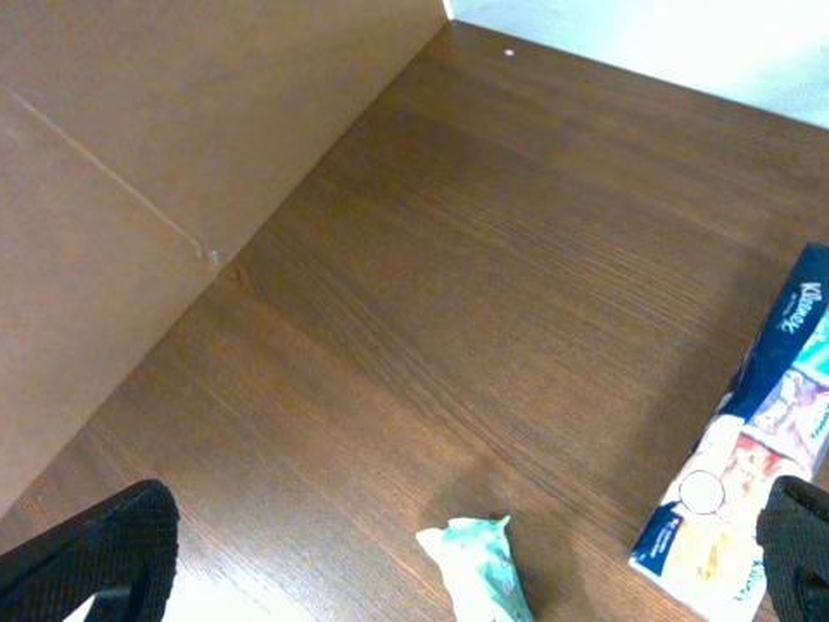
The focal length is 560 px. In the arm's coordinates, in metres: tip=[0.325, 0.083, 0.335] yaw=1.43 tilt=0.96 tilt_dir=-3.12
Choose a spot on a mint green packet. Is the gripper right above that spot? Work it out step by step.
Mint green packet: at (467, 546)
Spot straight below the gripper: (591, 583)
Error right in the image ≈ -0.080 m
Error up in the image ≈ 0.021 m
Image right, in the arm's axes = (cos(yaw), sin(yaw)) = (cos(1.43), sin(1.43)) = (0.140, 0.990)
Image up, in the arm's axes = (-sin(yaw), cos(yaw)) = (-0.990, 0.140)
Move = error right × image right + error up × image up = -0.080 × (0.140, 0.990) + 0.021 × (-0.990, 0.140) = (-0.032, -0.076) m
Goal = tip + move = (0.325, 0.083) + (-0.032, -0.076) = (0.293, 0.007) m
Length of the move = √((-0.032)² + (-0.076)²) = 0.082 m
Lined up (within 0.02 m)? 0.082 ≥ 0.02, so no
